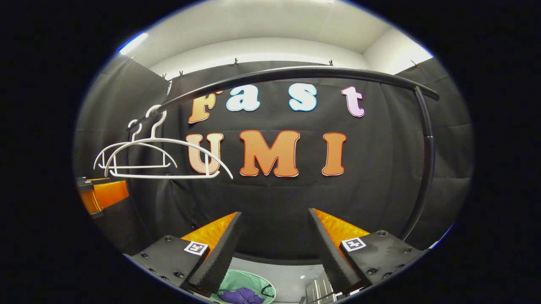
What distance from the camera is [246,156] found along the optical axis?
2.829ft

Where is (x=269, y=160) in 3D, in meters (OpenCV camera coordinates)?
(-0.012, 0.040, 0.848)

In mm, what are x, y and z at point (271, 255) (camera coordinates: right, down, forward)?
(2, 993, 858)

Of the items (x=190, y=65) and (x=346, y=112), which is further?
(x=190, y=65)

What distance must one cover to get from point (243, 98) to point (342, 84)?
0.799 m

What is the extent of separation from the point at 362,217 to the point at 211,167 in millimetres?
1241

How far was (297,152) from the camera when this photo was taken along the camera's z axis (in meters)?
0.836

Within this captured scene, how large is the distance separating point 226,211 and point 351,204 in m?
0.924

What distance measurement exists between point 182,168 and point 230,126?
0.560m

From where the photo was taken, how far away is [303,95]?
2.802ft

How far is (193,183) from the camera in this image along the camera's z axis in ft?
2.985

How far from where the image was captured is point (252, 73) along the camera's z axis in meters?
0.158

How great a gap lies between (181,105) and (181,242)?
4.211 feet

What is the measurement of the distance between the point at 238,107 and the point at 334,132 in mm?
700

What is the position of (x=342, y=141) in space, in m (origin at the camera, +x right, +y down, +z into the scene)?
(0.474, -0.103, 0.815)

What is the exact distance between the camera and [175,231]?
0.736 m

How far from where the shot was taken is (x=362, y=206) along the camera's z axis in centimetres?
78.2

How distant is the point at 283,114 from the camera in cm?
86.3

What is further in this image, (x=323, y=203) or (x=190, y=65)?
(x=190, y=65)

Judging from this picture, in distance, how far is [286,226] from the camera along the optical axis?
83.4cm
